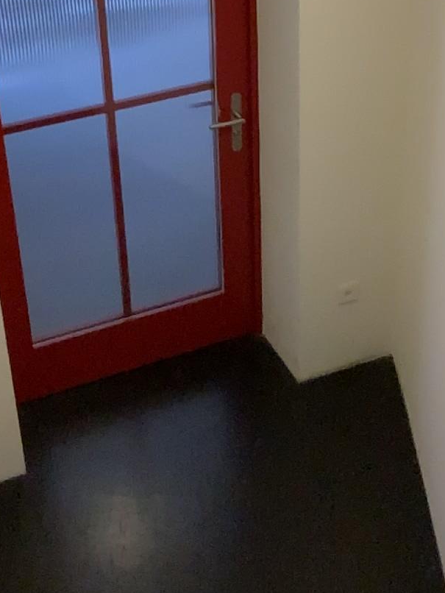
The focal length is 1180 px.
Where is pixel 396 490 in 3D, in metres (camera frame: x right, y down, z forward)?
(0.57, 0.63, 4.00)

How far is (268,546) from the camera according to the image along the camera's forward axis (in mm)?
3801

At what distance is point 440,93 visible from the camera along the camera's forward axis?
324 centimetres

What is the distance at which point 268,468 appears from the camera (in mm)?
4098

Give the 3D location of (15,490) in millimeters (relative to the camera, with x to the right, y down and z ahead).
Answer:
(-687, 635, 4035)

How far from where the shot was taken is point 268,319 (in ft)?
14.4

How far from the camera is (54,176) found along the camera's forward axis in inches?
155

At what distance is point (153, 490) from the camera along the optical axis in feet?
13.2

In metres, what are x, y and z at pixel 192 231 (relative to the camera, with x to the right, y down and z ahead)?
(-0.11, -0.24, 4.32)

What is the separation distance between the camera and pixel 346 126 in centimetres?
377

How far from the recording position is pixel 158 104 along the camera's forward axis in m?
3.98

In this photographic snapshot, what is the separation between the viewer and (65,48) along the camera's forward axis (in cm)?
370
